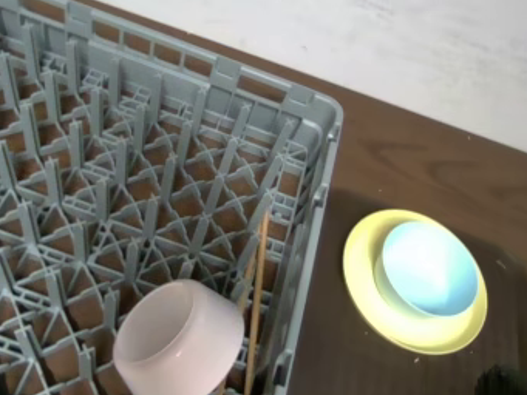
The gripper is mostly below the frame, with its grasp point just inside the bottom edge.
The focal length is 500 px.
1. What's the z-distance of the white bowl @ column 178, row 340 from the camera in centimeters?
~39.6 centimetres
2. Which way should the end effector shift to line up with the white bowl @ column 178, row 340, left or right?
left
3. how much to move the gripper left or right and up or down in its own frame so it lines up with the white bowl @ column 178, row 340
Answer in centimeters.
4.4 centimetres left, 19.1 centimetres down
